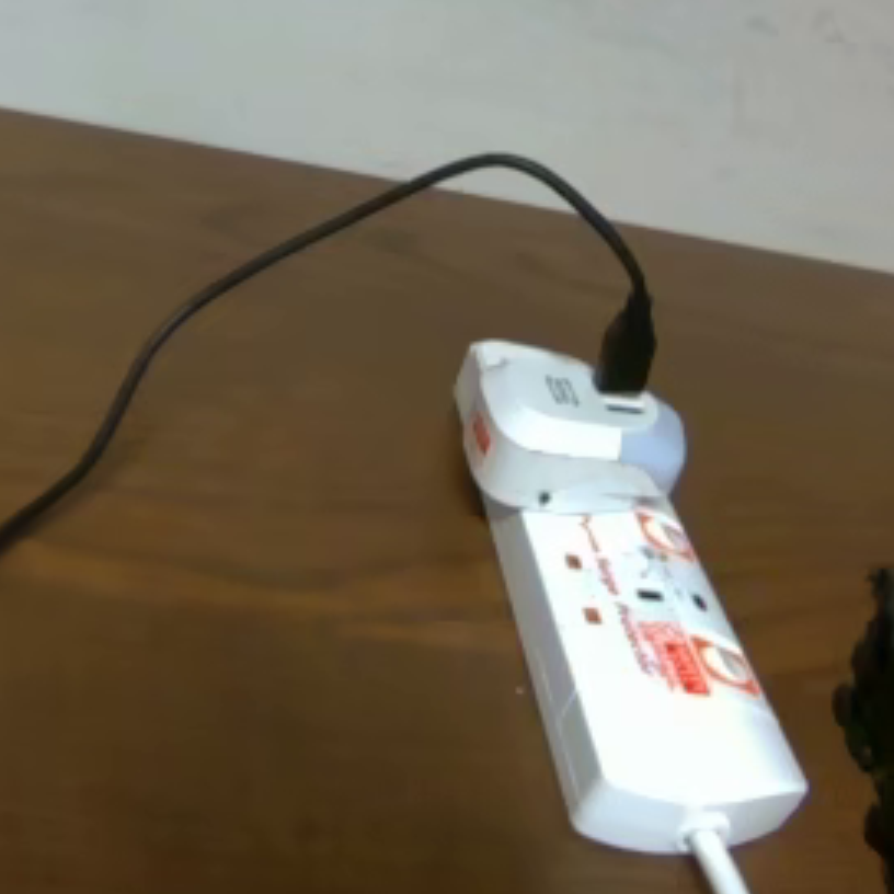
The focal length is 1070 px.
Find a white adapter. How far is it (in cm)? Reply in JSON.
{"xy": [675, 760], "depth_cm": 27.0}
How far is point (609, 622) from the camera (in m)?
0.304
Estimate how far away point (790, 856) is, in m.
0.278
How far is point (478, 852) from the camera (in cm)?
26.3
